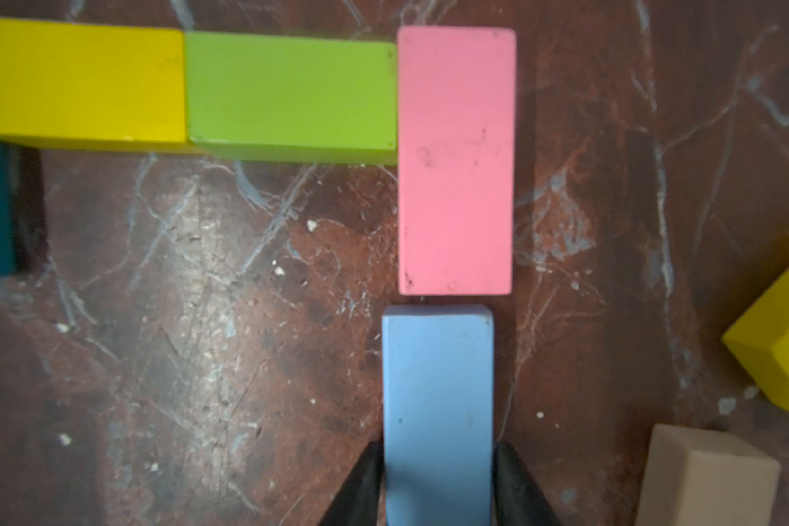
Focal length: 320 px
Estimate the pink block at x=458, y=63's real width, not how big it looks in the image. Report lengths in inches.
1.1 in
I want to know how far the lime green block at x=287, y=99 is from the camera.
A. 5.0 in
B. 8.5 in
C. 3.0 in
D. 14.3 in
C
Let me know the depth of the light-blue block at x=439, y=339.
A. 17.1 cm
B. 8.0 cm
B
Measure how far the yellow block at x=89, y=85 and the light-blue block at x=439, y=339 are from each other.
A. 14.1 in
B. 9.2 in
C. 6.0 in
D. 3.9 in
D
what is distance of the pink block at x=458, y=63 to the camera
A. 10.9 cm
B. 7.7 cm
B
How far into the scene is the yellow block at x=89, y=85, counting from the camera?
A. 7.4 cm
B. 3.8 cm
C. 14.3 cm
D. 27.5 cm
A
